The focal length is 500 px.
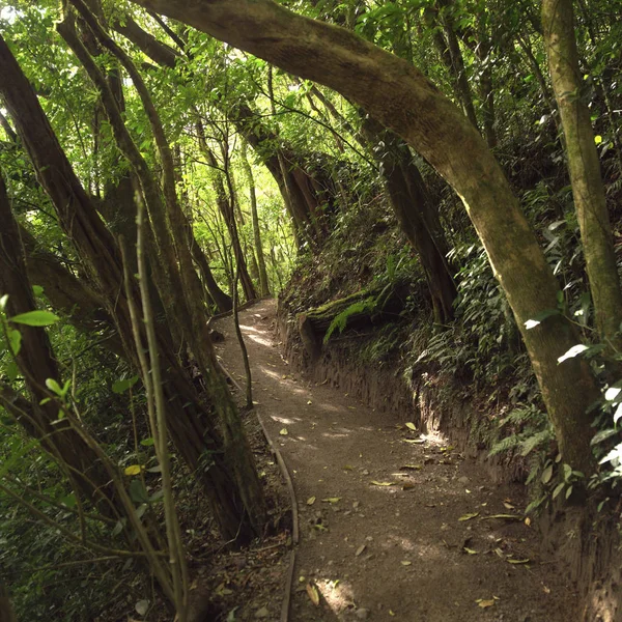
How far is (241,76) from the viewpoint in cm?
749

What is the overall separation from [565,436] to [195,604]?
3.24 metres

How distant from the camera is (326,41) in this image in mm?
3617

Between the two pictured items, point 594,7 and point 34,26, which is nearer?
point 594,7

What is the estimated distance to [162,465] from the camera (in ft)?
4.35

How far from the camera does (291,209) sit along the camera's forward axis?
46.3ft

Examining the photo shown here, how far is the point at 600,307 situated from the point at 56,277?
6.38 metres

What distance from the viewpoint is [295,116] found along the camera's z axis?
958cm

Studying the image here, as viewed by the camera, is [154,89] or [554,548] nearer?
[554,548]

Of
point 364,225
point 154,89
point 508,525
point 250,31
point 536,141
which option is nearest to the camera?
point 250,31

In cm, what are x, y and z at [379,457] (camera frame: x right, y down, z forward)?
(88, 186, 635)

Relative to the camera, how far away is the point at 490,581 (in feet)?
13.2

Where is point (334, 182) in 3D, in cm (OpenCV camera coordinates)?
(60, -331, 1293)

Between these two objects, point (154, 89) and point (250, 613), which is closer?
point (250, 613)

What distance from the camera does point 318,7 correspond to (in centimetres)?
577

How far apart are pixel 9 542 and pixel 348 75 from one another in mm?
5253

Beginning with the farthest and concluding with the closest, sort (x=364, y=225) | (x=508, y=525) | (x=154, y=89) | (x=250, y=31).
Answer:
(x=364, y=225)
(x=154, y=89)
(x=508, y=525)
(x=250, y=31)

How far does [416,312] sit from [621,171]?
3741 millimetres

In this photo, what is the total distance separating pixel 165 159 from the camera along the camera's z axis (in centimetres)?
546

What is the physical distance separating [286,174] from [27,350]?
10.6 m

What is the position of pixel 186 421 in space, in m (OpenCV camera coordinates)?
(-1.19, 1.06, 4.78)

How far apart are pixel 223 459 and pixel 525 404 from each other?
3072 millimetres

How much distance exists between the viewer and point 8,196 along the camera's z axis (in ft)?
12.2
